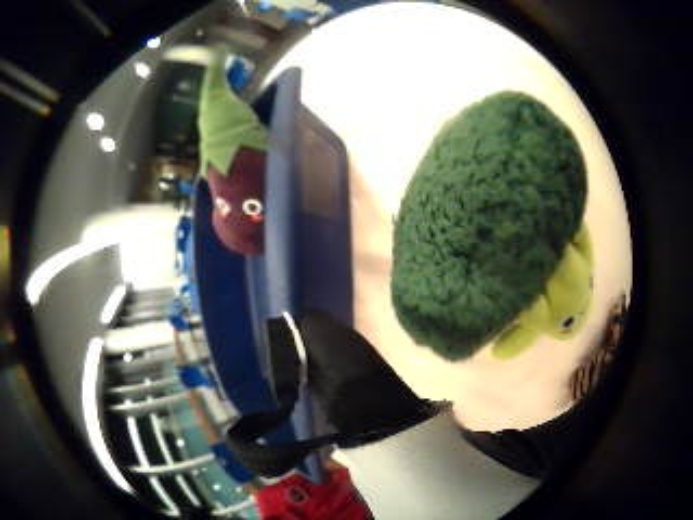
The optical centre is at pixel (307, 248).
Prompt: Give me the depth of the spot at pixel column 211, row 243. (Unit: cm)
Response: around 25.3 centimeters

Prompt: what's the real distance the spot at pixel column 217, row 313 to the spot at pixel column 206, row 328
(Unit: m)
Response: around 0.032 meters

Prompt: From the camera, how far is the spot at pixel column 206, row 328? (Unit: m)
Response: around 0.233 meters

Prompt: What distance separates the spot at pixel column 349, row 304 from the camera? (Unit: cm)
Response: around 15.4 centimeters

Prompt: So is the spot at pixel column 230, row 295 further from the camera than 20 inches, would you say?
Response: no

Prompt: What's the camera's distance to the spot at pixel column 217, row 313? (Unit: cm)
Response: around 24.8 centimeters

